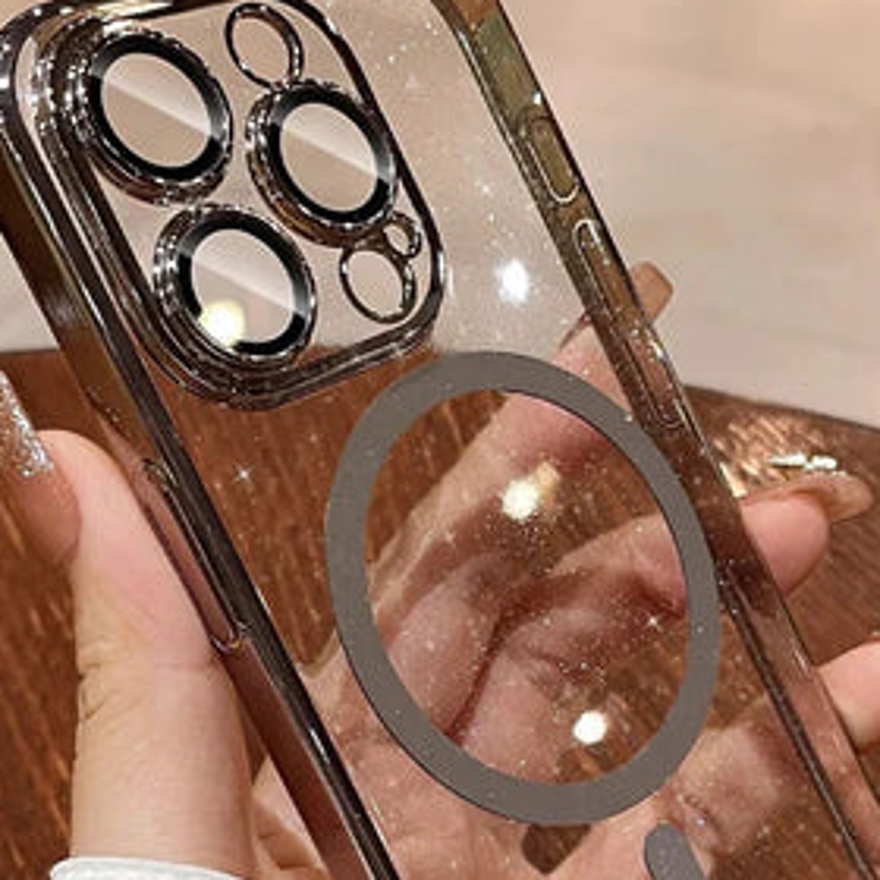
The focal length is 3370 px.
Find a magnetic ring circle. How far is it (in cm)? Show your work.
Position in the image: (369, 636)
Edge pixels: (419, 372), (608, 812)
Apparent size = √((608 − 419)² + (812 − 372)²) = 479 px
Real size ≈ 5.3 cm
Depth = focal length × real size ÷ apparent size = 3370 × 5.3 ÷ 479 = 37.3 cm
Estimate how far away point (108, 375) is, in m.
0.356
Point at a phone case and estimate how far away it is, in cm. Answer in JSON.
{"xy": [460, 561], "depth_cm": 38.0}
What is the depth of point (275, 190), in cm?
37.1
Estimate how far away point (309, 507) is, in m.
0.366
